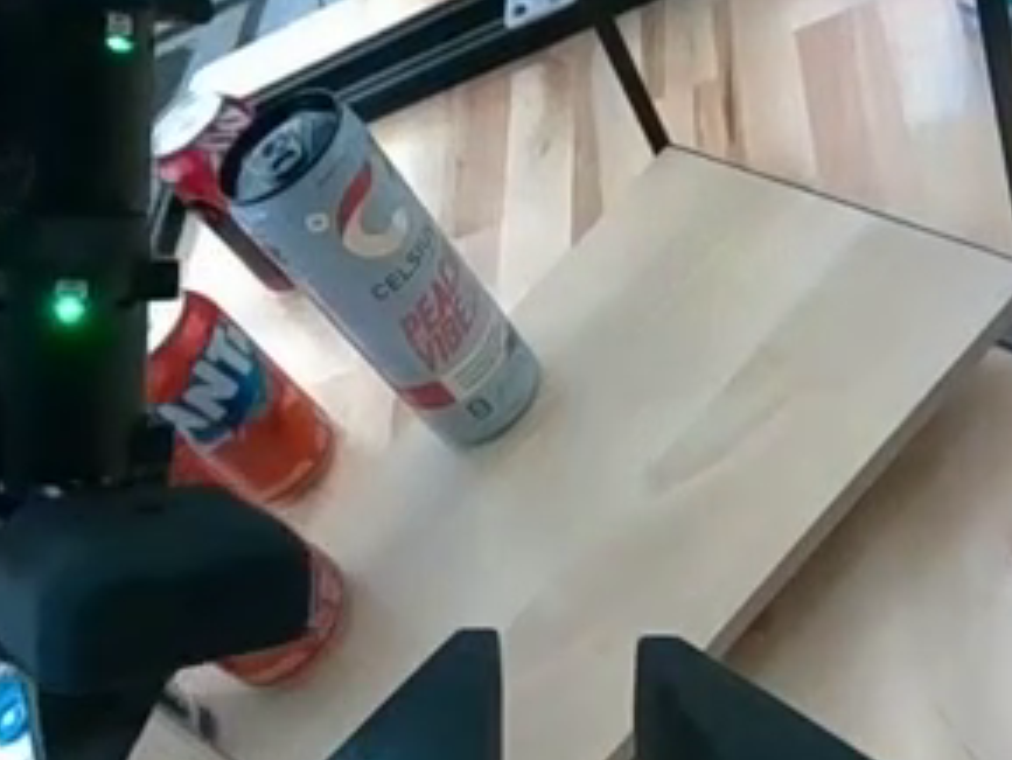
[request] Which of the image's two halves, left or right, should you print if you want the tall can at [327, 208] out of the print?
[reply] Right
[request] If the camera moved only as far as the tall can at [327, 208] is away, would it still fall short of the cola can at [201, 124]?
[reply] Yes
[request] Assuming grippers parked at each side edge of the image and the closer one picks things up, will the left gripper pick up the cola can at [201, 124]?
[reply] Yes
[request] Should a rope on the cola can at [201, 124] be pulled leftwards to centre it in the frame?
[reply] No
